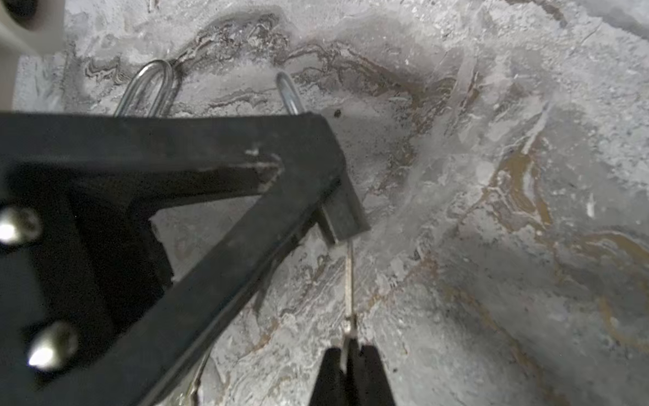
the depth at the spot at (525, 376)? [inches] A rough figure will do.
5in
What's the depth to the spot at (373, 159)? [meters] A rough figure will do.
0.18m
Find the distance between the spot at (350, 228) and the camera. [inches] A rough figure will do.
4in
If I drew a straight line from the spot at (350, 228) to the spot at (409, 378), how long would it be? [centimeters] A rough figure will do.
8cm
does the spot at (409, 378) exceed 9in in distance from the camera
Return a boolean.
False
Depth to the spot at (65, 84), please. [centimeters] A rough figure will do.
36cm
